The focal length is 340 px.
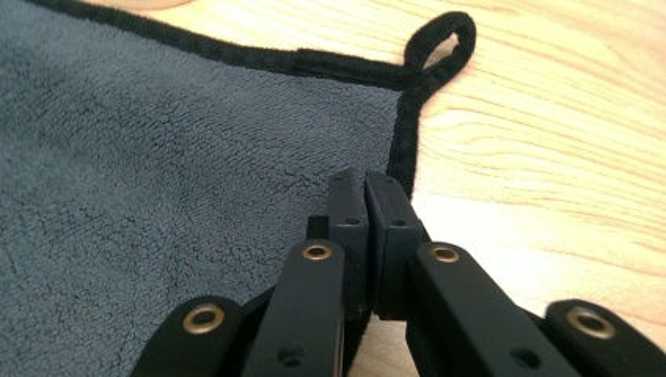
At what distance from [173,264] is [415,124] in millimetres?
87

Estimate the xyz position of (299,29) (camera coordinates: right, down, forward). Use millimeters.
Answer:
(-14, -69, 147)

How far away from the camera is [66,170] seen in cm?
9.9

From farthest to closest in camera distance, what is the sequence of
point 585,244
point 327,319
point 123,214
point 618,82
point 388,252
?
point 618,82
point 585,244
point 123,214
point 388,252
point 327,319

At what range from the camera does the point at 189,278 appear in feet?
0.29

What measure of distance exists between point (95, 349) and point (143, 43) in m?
0.11

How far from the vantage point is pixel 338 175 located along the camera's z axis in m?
0.10

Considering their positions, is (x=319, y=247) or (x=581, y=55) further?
(x=581, y=55)

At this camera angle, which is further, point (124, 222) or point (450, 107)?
point (450, 107)

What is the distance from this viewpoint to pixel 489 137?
0.430 ft

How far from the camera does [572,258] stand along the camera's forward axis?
113mm

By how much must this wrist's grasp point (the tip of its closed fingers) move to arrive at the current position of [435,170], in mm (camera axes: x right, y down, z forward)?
(28, -13, 11)

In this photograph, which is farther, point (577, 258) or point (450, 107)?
point (450, 107)

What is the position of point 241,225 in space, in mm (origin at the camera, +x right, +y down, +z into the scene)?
(-25, 10, 94)

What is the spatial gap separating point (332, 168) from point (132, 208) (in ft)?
0.19

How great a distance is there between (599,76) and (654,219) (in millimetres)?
66

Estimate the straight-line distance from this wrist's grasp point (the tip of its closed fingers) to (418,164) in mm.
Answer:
26

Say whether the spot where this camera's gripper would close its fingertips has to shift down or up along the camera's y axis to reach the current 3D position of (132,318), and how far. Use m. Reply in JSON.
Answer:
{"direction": "down", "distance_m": 0.026}

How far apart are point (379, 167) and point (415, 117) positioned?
0.086ft

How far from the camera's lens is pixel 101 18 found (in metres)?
0.13

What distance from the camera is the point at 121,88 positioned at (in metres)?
0.11

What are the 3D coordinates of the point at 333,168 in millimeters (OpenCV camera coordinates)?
(0, -6, 104)

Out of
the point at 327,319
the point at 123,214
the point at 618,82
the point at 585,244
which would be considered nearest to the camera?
the point at 327,319

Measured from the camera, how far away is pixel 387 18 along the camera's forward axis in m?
0.15

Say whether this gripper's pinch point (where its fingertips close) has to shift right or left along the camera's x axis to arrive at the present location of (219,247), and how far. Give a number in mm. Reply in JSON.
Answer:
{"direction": "left", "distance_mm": 39}

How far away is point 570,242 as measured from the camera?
115 millimetres
